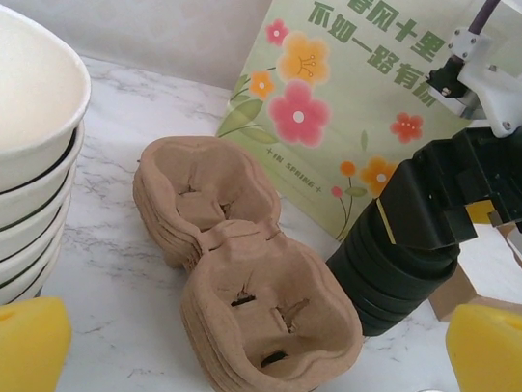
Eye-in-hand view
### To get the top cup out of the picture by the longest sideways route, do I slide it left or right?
right

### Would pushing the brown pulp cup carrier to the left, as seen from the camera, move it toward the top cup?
yes

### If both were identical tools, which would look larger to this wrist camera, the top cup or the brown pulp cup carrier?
the top cup

